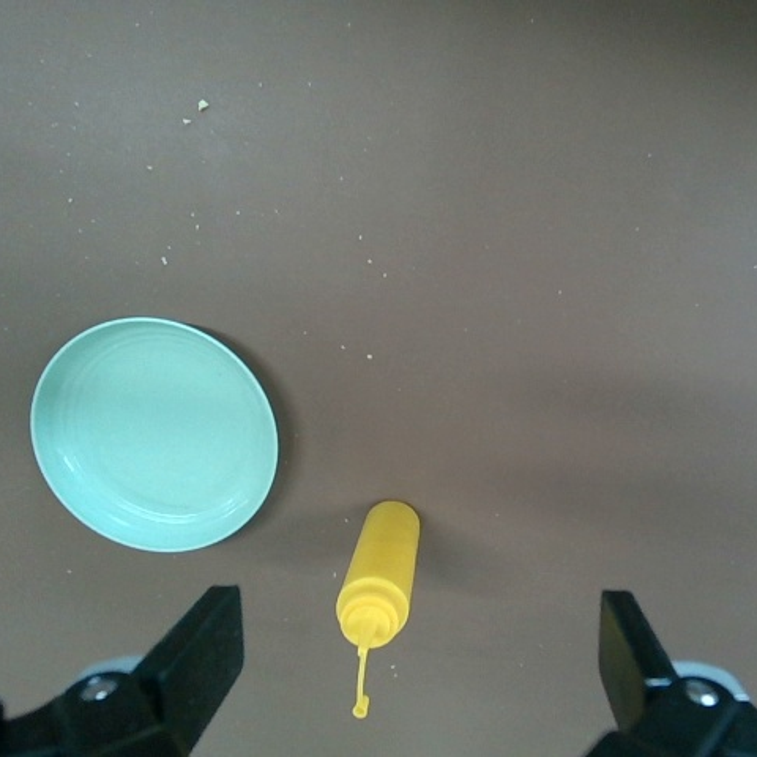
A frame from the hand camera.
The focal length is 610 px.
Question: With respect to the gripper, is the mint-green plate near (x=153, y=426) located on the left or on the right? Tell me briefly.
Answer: Left, no doubt.

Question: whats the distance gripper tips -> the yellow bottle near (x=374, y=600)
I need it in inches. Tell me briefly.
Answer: 9.6 in.

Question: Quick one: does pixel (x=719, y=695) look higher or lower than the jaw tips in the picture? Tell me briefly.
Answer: In the picture, pixel (x=719, y=695) appears lower than the jaw tips.

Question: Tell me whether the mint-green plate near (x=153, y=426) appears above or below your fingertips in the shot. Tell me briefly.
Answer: The mint-green plate near (x=153, y=426) appears above the fingertips in the shot.

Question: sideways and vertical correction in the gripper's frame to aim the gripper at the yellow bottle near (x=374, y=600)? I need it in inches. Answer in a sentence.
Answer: It's 1.8 in to the left and 4.2 in down.

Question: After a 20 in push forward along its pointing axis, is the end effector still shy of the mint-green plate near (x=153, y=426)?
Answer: no

